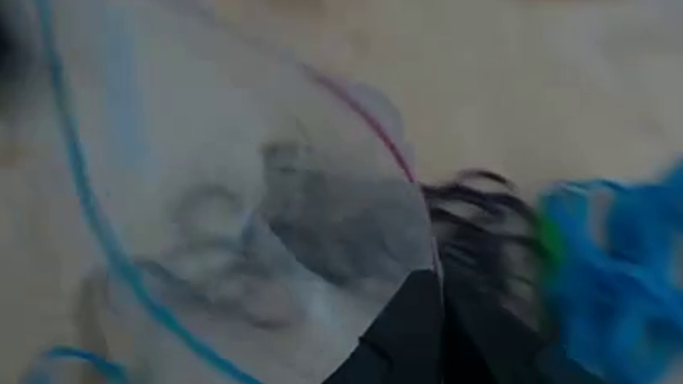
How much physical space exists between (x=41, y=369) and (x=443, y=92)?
23.3cm

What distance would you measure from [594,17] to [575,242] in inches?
5.90

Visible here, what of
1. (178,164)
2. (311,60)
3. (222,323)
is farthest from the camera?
(311,60)

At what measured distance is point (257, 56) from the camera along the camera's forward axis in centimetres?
30.8

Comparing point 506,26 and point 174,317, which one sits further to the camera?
point 506,26

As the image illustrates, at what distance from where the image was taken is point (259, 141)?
28.4 cm

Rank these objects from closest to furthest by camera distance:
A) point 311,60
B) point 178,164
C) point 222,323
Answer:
point 222,323 → point 178,164 → point 311,60

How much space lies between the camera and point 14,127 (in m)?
0.296

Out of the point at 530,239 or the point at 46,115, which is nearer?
the point at 530,239

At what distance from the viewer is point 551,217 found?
247 millimetres

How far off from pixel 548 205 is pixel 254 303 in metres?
0.144

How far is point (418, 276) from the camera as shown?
10.0 centimetres

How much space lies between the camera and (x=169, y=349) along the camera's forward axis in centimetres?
24.7

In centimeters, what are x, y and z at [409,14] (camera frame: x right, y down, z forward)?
(4.0, -10.2, 31.6)

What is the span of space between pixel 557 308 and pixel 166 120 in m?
0.213

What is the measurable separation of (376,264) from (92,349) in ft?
0.434

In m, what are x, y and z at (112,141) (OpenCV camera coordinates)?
(-0.116, -0.026, 0.289)

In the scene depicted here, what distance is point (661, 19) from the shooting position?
308 mm

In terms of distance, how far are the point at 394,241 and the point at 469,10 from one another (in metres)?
0.148

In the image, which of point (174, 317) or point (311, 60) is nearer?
point (174, 317)

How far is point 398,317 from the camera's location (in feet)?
0.267

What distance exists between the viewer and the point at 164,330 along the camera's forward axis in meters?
0.251

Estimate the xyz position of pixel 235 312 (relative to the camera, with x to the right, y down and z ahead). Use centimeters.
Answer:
(-4.8, 5.5, 25.4)
